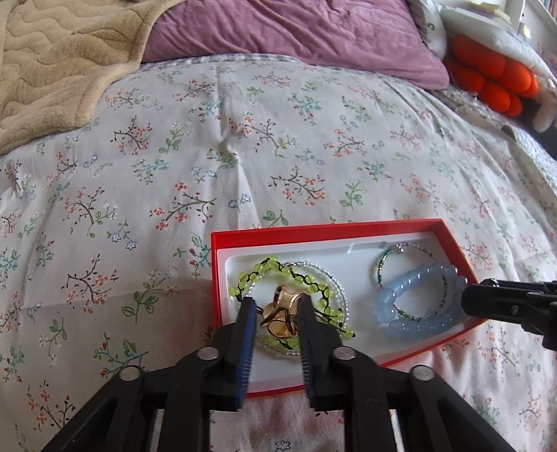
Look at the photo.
Operator: If I drew a straight line from point (225, 117) to point (80, 236), how long would it be, in centimeters? Leave out the unit.
Robot: 21.2
Operator: What distance separates point (287, 146) from the camera, in centimeters? Leave out the unit.
Robot: 28.6
Operator: What's the range from the camera to point (225, 117), in centimeters? Leave out the unit.
Robot: 28.5
Operator: Compare the depth of point (290, 57) and point (352, 242). Which is farther?
Robot: point (290, 57)
Operator: Compared with point (493, 233), is point (80, 236) farther from the camera? (Y/N)
Robot: N
Operator: Depth estimate for point (437, 47), please. Answer in centimeters. Leave out the unit.
Robot: 51.2
